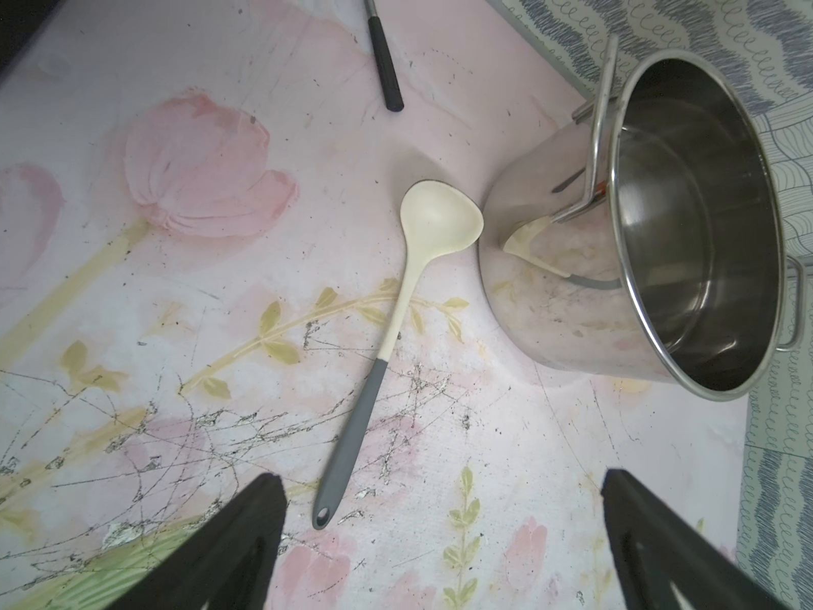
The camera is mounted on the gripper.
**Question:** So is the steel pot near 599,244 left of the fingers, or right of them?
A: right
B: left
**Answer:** A

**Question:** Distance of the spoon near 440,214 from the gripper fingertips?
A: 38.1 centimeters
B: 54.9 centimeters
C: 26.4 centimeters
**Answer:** C

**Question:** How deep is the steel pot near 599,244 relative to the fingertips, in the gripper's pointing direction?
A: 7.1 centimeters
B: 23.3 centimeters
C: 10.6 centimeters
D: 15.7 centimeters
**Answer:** D

